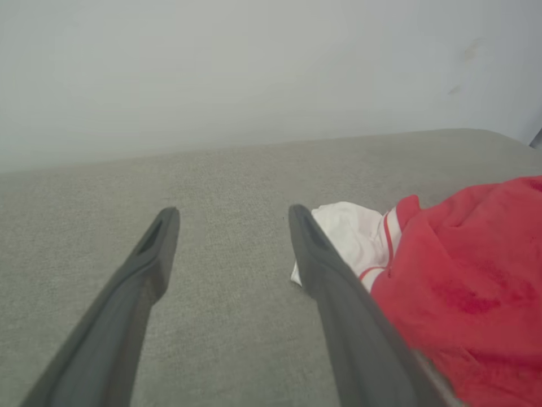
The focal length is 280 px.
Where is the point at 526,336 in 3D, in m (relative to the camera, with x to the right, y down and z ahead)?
(0.174, 0.091, 0.196)

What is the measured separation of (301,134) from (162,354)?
1.798 feet

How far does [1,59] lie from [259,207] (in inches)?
18.28

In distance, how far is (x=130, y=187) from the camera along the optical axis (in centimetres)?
31.9

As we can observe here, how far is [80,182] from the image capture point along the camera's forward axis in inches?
12.64

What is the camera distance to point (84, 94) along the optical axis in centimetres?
44.1

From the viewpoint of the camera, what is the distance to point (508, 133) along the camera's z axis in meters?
0.94

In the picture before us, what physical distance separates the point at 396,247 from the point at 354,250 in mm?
36

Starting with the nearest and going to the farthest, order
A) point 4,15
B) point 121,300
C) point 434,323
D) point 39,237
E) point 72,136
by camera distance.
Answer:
point 121,300 < point 434,323 < point 39,237 < point 4,15 < point 72,136

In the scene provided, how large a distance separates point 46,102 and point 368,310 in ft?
1.89

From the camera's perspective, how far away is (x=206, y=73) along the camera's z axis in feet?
1.61

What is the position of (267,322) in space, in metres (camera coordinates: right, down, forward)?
(-0.003, 0.090, 0.212)

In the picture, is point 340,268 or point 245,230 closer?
point 340,268

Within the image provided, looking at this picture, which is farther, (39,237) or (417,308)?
(39,237)

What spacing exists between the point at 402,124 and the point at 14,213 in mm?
805

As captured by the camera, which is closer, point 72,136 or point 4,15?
point 4,15

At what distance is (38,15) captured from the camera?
35.4 cm

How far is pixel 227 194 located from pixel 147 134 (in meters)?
0.31

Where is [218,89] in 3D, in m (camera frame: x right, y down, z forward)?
(-0.100, -0.219, 0.516)

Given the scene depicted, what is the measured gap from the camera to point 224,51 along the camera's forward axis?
0.48 metres

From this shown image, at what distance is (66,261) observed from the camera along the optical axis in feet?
0.75

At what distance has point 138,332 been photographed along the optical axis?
0.07m

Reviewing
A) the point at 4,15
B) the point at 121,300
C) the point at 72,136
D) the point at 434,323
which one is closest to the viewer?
the point at 121,300
